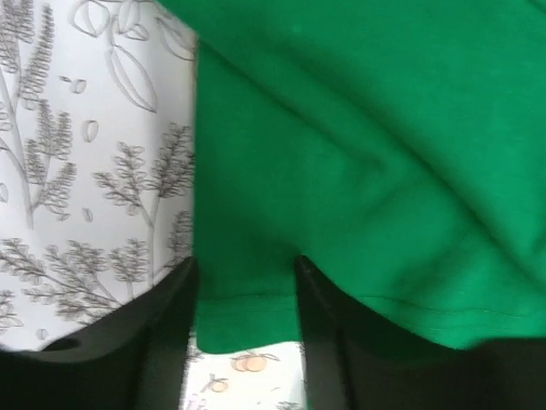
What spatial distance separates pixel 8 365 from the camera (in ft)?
0.123

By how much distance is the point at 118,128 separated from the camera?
0.125m

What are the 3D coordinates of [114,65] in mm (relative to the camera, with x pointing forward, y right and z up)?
(117, -45, 39)

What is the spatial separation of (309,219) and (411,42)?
61mm

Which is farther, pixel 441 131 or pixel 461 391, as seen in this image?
pixel 441 131

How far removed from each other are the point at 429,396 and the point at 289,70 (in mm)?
85

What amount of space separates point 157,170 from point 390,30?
0.254 ft

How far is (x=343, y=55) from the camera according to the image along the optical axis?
103 mm

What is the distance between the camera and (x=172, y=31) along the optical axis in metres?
0.115

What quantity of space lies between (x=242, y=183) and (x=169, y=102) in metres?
0.033

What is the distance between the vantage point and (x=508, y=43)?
0.360 feet

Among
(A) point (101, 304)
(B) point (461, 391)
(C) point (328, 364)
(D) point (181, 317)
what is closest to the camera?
(B) point (461, 391)

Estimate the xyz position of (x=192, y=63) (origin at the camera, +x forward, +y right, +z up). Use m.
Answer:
(0.119, -0.023, 0.040)

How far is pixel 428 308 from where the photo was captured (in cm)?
14.8

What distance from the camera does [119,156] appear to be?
0.129 metres

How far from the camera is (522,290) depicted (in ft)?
0.483

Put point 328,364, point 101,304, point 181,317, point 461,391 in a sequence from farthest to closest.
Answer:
point 101,304 → point 181,317 → point 328,364 → point 461,391

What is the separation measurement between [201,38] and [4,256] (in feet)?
0.334

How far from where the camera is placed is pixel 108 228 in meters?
0.140

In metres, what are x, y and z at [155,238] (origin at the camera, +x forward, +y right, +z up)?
(0.144, -0.041, -0.012)

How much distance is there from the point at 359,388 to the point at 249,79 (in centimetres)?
8.8

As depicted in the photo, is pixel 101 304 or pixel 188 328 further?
pixel 101 304

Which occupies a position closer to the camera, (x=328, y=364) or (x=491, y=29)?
(x=328, y=364)
